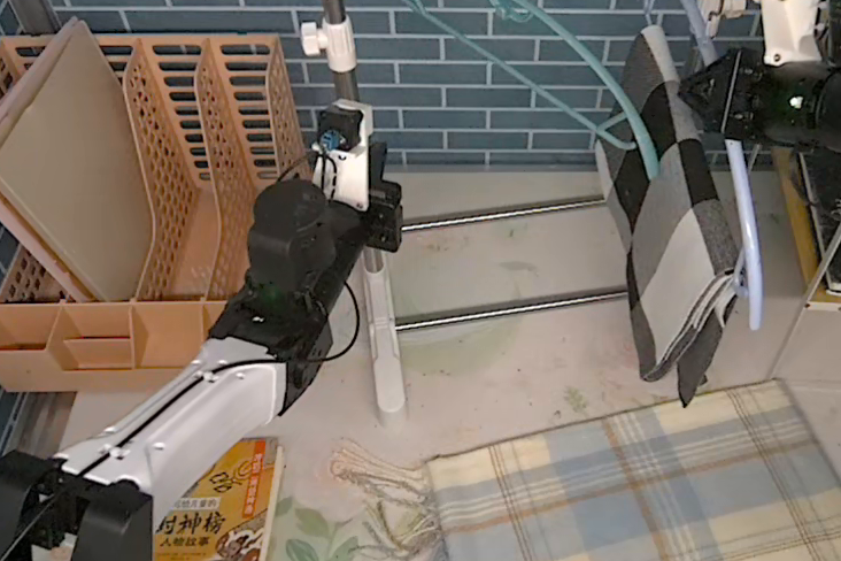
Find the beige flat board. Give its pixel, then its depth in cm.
(77, 177), 96.9 cm
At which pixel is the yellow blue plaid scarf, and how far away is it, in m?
(614, 544), 0.879 m
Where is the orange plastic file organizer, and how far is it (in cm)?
(187, 155), 113.0 cm
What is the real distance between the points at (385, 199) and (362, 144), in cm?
5.5
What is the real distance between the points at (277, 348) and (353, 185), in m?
0.17
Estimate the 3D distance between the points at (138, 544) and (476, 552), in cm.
47.3
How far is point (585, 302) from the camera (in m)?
1.04
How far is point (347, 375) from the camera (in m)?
0.97
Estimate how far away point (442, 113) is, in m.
1.19
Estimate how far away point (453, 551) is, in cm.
86.4
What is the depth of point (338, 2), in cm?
75.7
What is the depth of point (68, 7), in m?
1.06
